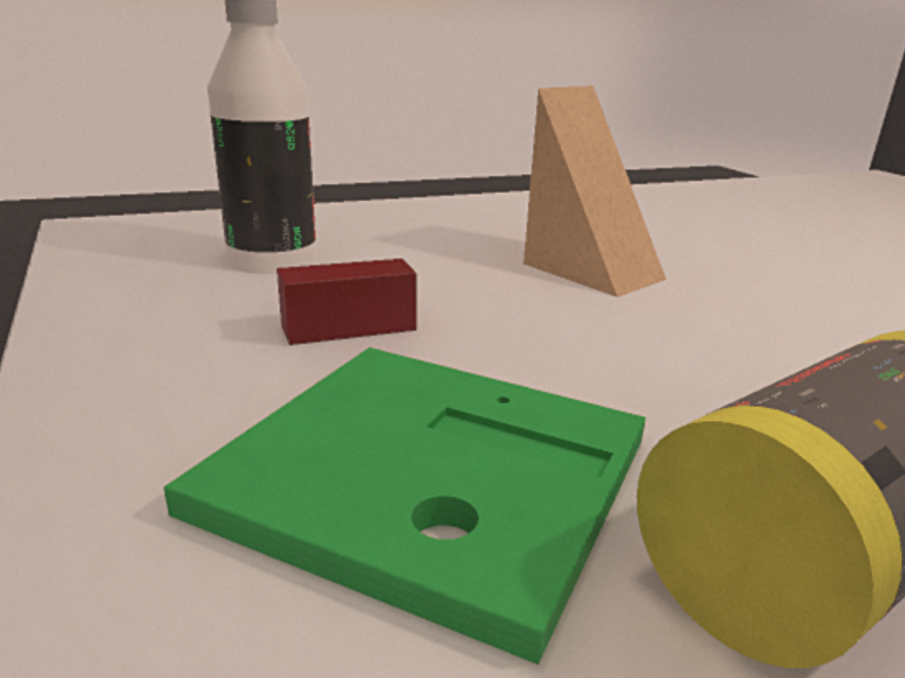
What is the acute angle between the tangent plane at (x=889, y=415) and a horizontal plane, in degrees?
19
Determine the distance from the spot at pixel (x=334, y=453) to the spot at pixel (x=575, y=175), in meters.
0.282
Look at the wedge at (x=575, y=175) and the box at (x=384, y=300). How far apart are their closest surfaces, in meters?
0.129
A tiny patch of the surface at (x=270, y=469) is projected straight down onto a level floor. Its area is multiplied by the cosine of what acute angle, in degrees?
0
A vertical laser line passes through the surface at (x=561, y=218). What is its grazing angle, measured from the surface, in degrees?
0
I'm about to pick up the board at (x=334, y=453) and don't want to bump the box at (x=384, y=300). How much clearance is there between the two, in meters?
0.039
